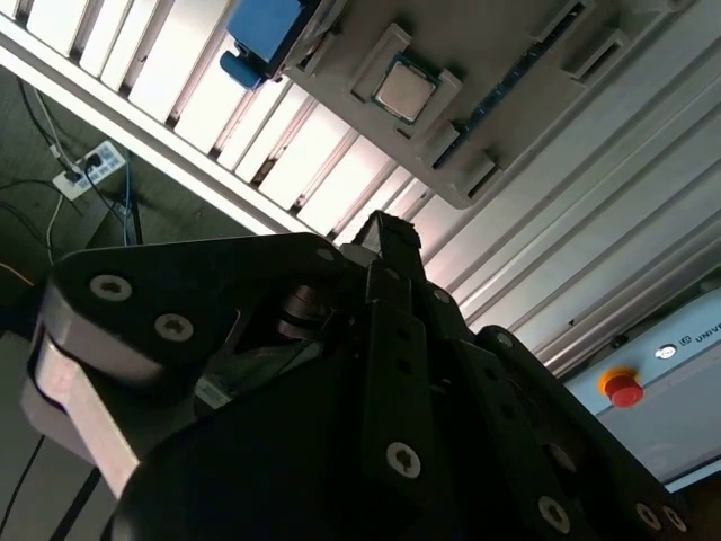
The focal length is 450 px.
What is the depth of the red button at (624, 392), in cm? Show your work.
Actual size: about 3.0 cm
Endpoints: (613, 378), (634, 405)
Size in pixels = sqrt((634 - 613)^2 + (405 - 378)^2) = 34 px
Distance from the camera = focal length * actual size / size in pixels = 450 * 3.0 / 34 = 39.7 cm
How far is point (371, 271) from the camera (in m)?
0.12
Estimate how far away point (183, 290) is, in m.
0.08
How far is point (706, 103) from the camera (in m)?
0.33
